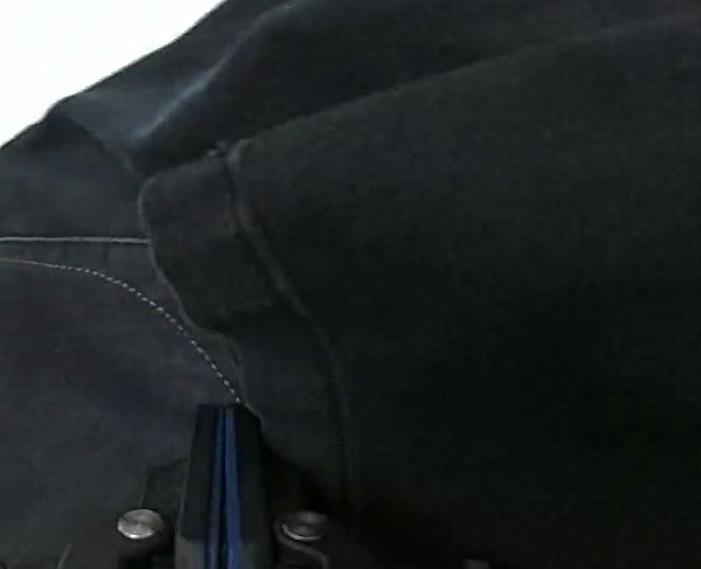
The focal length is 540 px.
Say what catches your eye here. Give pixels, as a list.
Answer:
- pants [535,219]

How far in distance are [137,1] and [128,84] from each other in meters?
0.071

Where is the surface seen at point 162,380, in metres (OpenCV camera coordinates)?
(-0.052, 0.027, 0.144)

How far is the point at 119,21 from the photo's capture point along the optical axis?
0.673 ft

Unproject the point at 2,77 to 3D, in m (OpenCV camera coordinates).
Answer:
(-0.219, -0.138, 0.280)

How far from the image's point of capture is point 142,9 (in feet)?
0.644

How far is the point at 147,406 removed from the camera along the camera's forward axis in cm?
14.3

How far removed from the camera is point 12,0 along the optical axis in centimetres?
30.1

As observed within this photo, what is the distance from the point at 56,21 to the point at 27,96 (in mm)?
47

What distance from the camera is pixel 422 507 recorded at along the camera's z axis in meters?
0.098

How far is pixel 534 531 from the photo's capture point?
0.088 metres

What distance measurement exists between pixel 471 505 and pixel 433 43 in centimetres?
9.6

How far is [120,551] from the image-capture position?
68mm

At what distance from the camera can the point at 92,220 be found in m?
0.165
